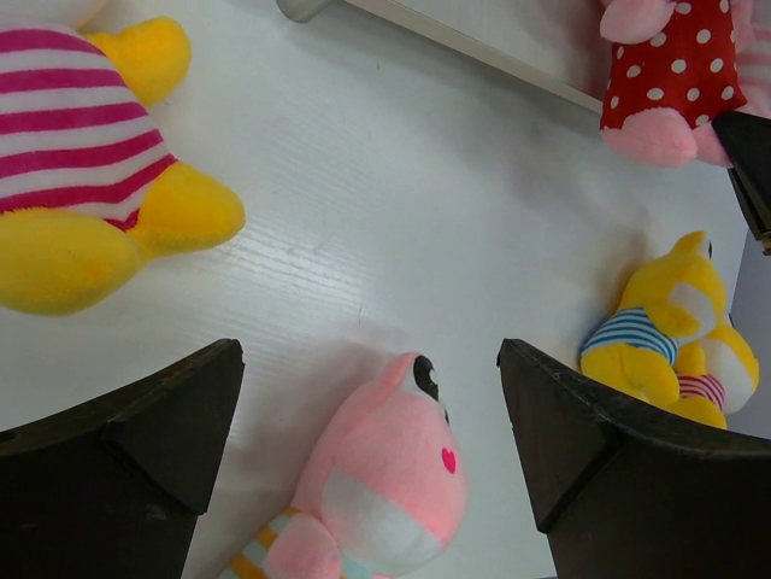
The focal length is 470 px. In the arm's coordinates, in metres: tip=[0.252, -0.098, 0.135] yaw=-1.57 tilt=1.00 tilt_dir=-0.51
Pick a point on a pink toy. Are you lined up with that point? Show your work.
Pink toy: pixel (672, 72)
Going straight down, the gripper lands at: (231, 315)
Offset right in the image ≈ 0.230 m
Offset up in the image ≈ 0.141 m
Image right, in the arm's axes = (cos(yaw), sin(yaw)) = (cos(-1.57), sin(-1.57)) = (0.001, -1.000)
Image up, in the arm's axes = (-sin(yaw), cos(yaw)) = (1.000, 0.001)
Move = offset right × image right + offset up × image up = 0.230 × (0.001, -1.000) + 0.141 × (1.000, 0.001) = (0.141, -0.230) m
Goal = tip + move = (0.252, -0.098) + (0.141, -0.230) = (0.393, -0.328) m
Distance to move = √(0.141² + (-0.230)²) = 0.270 m
Lined up (within 0.02 m)? 0.270 ≥ 0.02, so no
